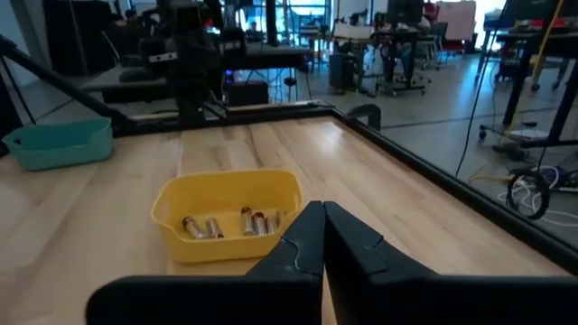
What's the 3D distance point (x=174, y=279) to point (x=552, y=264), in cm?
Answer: 39.9 cm
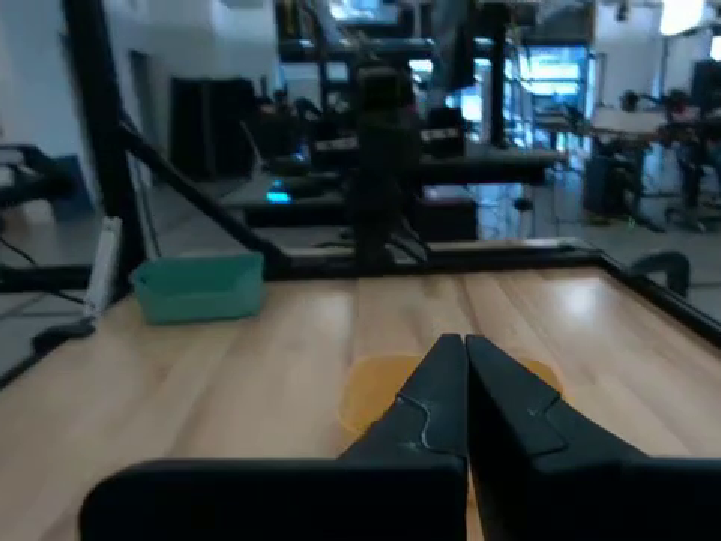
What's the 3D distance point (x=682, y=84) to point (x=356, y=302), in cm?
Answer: 555.0 cm
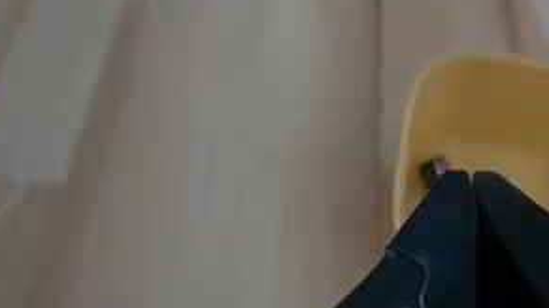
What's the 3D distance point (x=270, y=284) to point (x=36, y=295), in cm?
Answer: 8.8 cm
